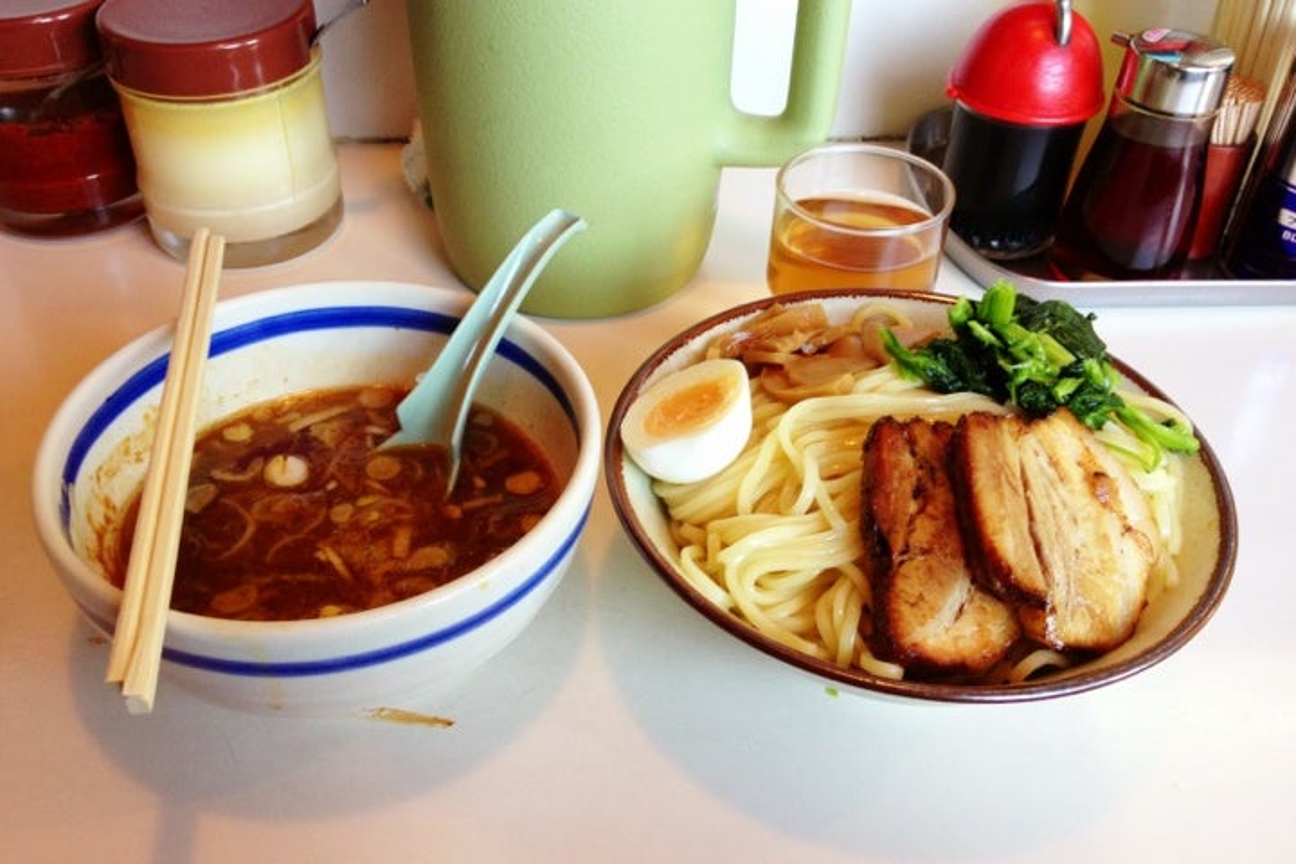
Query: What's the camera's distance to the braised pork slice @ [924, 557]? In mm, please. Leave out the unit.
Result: 548
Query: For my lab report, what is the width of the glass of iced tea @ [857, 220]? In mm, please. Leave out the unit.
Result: 80
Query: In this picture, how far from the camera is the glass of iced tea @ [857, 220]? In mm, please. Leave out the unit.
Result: 747
